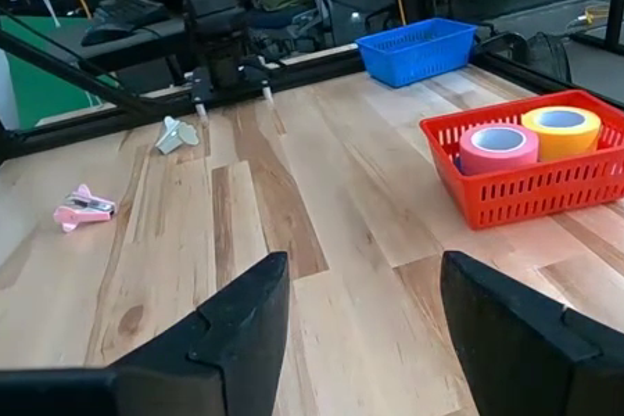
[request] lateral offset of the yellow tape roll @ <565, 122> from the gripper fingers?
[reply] Right: 7.4 inches.
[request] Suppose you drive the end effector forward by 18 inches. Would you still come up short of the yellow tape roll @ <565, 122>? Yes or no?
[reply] No.
